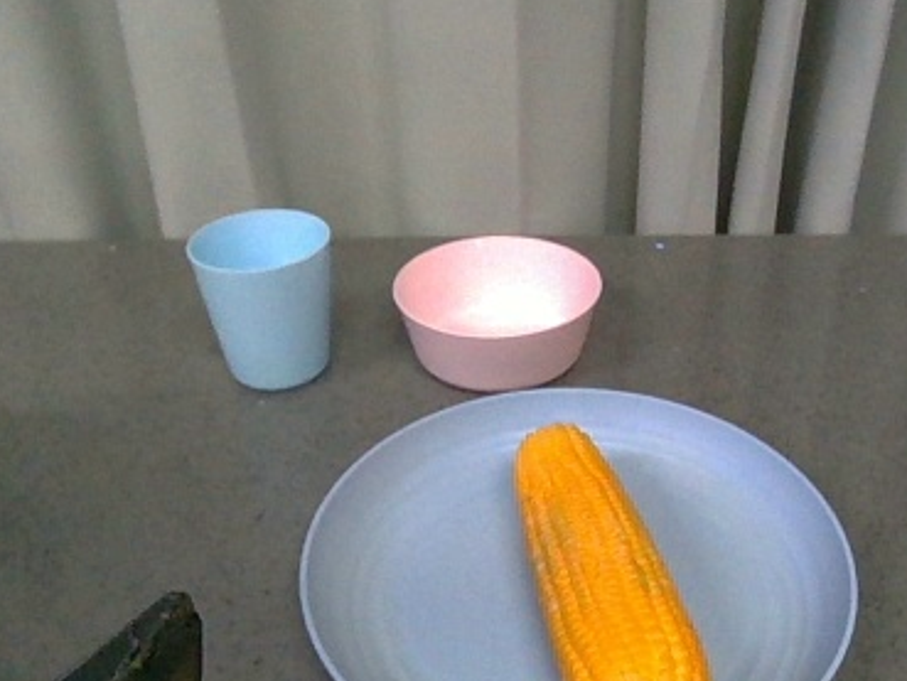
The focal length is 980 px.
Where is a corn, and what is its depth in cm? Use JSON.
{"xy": [605, 578], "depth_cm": 35.6}
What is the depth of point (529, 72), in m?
0.65
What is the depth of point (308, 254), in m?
0.50
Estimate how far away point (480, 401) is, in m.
0.48
